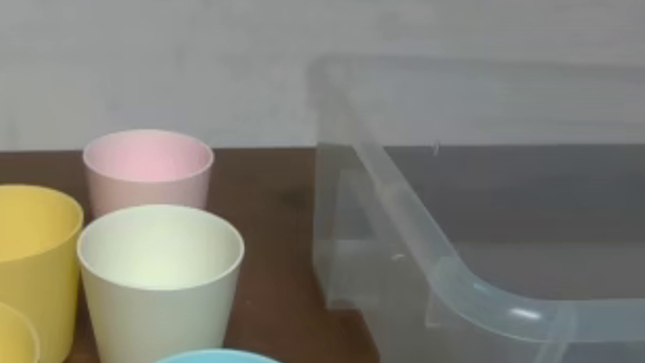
1. Taking pixel x=44, y=282 as the reference, how far behind it is pixel x=635, y=180 in depth?
By about 19.4 centimetres.
2. Checking: how far is pixel x=253, y=172 from my camera right now?
The camera is 58.7 centimetres from pixel x=253, y=172.
3. What's the depth of pixel x=614, y=247 in this frame?
Depth: 51.3 centimetres.
4. Looking at this photo, what's the depth of pixel x=259, y=170?
Its depth is about 59.3 centimetres.
5. depth of pixel x=145, y=94
It's 57.5 centimetres away.
